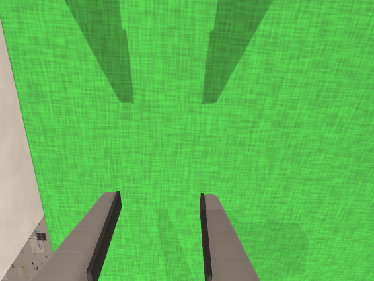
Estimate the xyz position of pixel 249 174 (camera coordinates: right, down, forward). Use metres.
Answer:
(0.044, 0.025, 0.186)

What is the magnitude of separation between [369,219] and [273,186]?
0.088m

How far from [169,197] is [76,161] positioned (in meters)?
0.072

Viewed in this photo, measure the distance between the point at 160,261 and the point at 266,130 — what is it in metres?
0.147

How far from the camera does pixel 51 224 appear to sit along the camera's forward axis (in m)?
0.204

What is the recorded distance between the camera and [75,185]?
0.187m

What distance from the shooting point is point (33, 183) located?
0.461m

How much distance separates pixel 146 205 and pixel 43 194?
76mm

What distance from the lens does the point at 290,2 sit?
0.137 meters

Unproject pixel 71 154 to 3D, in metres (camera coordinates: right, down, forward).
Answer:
(-0.079, 0.009, 0.175)

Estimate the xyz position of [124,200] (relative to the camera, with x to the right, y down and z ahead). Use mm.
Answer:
(-47, 45, 194)

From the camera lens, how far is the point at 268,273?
237 mm

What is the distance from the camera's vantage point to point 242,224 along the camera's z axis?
20.8cm

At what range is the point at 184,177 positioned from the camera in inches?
7.34

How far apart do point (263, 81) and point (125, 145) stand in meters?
0.097

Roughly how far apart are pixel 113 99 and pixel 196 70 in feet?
0.176

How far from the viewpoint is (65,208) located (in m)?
0.197

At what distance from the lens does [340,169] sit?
0.186m
